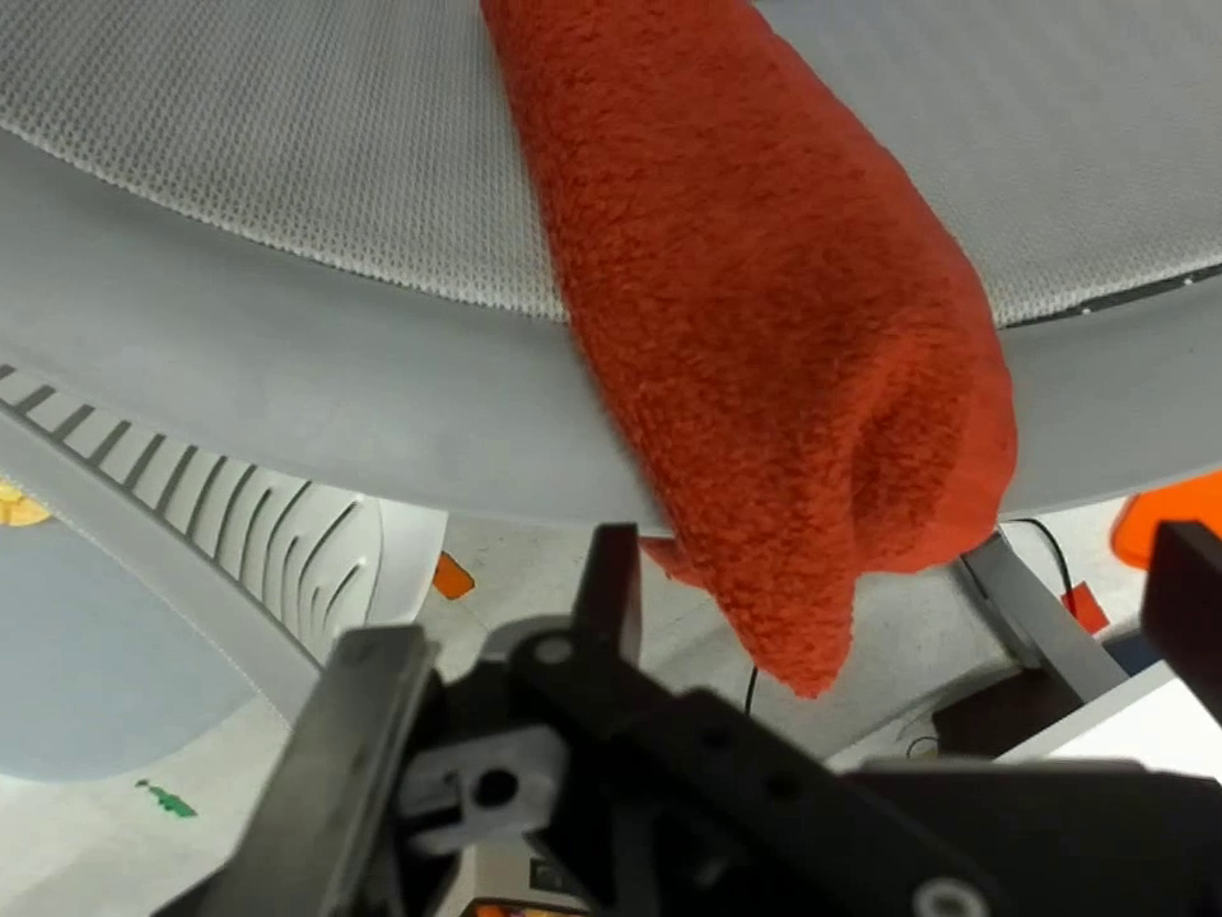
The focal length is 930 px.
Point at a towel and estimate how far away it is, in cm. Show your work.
Location: (759, 280)
Edges: (590, 370), (950, 235)
Span in pixels = √((950 − 590)² + (370 − 235)²) = 384 px
Physical span ≈ 9.1 cm
Depth = focal length × physical span / span in pixels = 930 × 9.1 / 384 = 22.0 cm
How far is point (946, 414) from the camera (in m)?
0.204
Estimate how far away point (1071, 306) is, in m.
0.246
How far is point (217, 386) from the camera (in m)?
0.190
